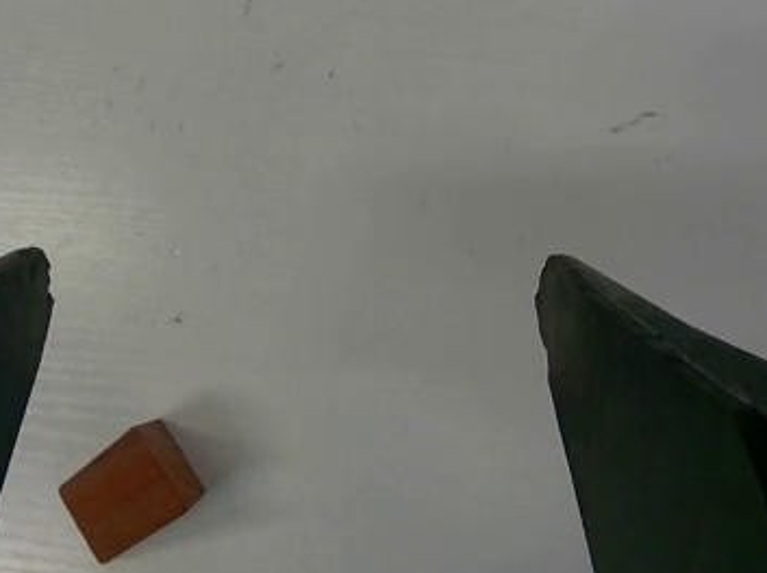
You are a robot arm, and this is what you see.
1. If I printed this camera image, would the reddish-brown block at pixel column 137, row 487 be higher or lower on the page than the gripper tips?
The reddish-brown block at pixel column 137, row 487 is lower in the camera image.
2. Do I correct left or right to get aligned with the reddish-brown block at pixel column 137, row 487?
The reddish-brown block at pixel column 137, row 487? left.
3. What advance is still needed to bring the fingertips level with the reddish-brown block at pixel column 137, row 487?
About 0.9 cm, forward only.
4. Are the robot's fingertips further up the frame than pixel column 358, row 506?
Yes.
